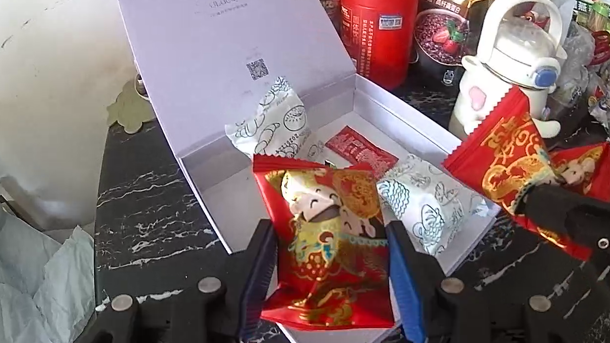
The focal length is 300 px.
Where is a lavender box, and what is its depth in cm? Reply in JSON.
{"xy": [221, 13], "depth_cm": 29.0}
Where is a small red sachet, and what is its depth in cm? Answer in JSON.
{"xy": [504, 158], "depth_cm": 11.7}
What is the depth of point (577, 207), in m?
0.09
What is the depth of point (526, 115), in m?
0.11
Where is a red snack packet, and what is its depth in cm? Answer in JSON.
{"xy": [325, 213], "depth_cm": 10.3}
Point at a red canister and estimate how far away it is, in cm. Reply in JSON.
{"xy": [378, 2], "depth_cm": 32.8}
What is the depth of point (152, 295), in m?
0.22
